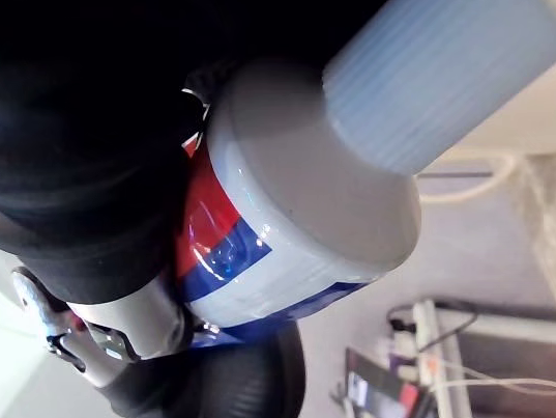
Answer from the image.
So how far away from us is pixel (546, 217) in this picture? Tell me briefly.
Seen from the camera, pixel (546, 217) lies at a depth of 0.221 m.
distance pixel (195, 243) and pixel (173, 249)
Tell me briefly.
The distance separating pixel (195, 243) and pixel (173, 249) is roughly 0.011 m.
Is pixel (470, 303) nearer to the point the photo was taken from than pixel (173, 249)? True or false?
False
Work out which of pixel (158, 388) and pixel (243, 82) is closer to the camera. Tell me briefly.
Looking at pixel (158, 388) and pixel (243, 82), what sits nearer the lens is pixel (243, 82).
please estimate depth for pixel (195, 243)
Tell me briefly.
Seen from the camera, pixel (195, 243) lies at a depth of 0.080 m.
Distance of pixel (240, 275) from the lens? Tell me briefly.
Along the camera's viewing axis, pixel (240, 275) is 0.077 m out.
